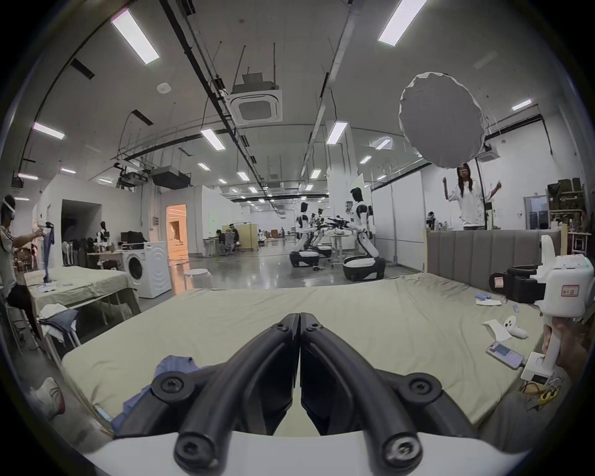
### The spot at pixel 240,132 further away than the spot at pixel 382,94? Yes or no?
yes

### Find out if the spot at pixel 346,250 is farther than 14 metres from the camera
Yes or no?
no

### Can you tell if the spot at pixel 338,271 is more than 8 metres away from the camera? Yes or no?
no

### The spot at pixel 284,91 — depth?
4.29 metres or so.

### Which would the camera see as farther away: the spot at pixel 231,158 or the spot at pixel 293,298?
I think the spot at pixel 231,158.

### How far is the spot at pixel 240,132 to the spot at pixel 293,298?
Looks like 7.78 metres.

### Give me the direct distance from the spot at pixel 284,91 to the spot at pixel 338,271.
Just about 5.56 metres.

